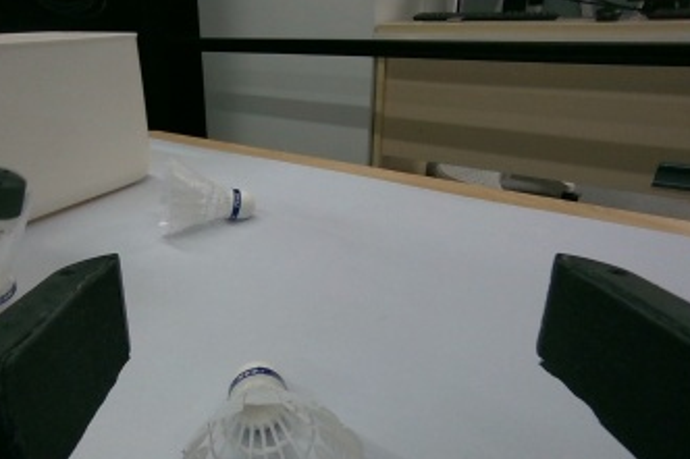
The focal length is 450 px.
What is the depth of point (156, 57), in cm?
148.3
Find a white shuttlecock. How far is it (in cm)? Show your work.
Position in the image: (200, 202)
Edge pixels: (163, 198), (252, 198)
Size in pixels = 252 - 163 = 89 px
True size ≈ 7.4 cm
Distance = focal length * true size / size in pixels = 450 * 7.4 / 89 = 37.4 cm
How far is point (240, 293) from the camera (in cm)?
29.2
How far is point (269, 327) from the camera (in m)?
0.260
